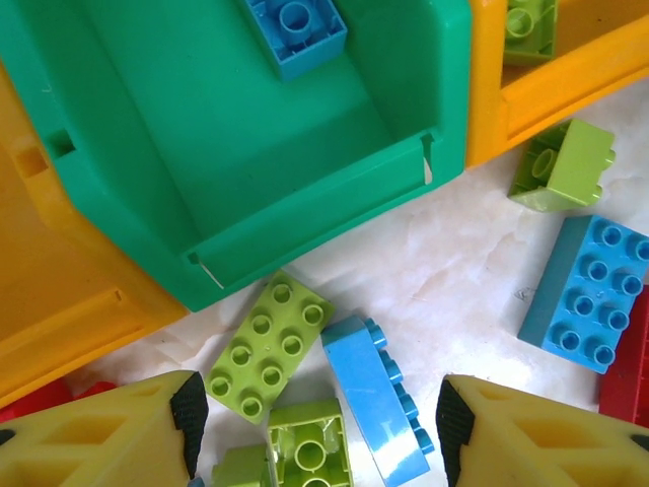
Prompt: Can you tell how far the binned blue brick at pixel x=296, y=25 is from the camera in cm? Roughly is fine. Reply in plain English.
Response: 17 cm, roughly.

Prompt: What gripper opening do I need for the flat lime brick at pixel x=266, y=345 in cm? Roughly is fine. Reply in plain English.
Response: Roughly 3 cm.

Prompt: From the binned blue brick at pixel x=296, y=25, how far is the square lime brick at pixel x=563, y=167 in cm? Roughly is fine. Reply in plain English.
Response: Approximately 13 cm.

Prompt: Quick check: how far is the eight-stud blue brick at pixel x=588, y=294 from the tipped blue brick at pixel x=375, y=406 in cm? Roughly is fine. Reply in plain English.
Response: Just about 11 cm.

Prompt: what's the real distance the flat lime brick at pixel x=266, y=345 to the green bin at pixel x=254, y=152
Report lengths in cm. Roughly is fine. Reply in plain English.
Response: It comes to 9 cm.

